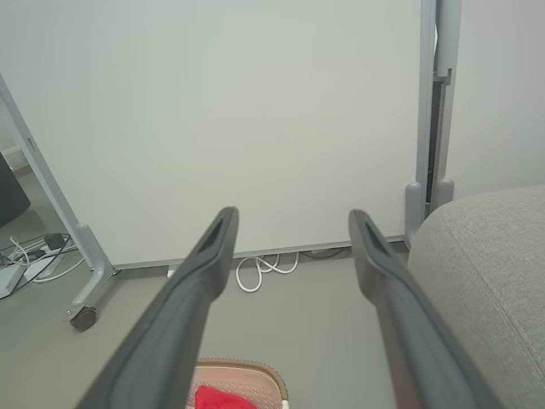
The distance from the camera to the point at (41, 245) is 1.274 m.
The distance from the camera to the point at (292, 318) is 0.703 m.
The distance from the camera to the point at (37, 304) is 0.980 m.
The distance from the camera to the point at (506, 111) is 0.574 m.
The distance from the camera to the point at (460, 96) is 0.575 m.
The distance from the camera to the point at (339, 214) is 0.757 m.
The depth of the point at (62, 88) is 0.679 m.
